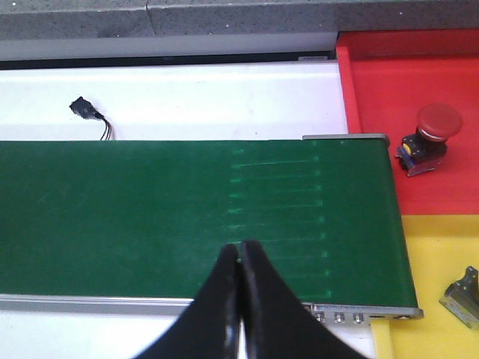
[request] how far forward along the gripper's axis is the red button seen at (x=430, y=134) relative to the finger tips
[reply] 218 mm
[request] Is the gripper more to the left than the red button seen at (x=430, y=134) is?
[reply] Yes
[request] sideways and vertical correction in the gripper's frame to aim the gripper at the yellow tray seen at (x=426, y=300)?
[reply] Right: 162 mm; down: 145 mm
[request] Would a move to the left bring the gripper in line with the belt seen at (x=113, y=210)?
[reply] Yes
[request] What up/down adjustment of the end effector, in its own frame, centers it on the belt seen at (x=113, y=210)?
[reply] Down: 73 mm
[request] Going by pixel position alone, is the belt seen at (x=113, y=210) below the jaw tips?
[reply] No
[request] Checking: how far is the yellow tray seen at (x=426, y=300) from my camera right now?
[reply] 319 mm
